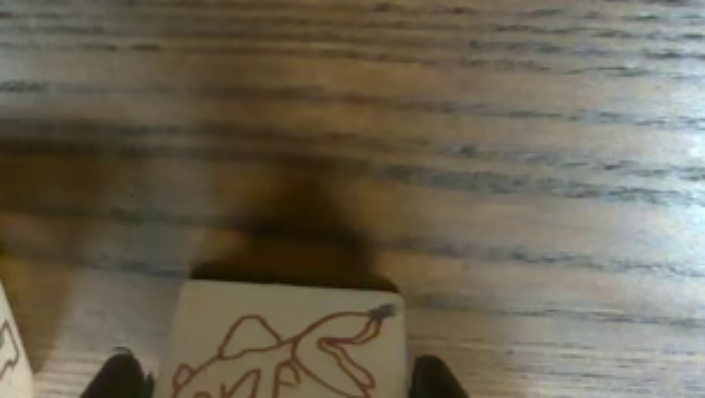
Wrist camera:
Q1. Distance of the spot at pixel (x=129, y=233) from the lens? Give it in millimeters. Tell me briefly.
A1. Estimated at 101 mm.

Q2. the depth at the spot at pixel (x=80, y=278)? Give it in millimeters. Tell me briefly.
A2. The camera is 107 mm from the spot at pixel (x=80, y=278).

Q3. What's the distance between the spot at pixel (x=564, y=215) and the spot at pixel (x=80, y=278)? Give it in millimeters. Tell me briefly.
A3. Close to 67 mm.

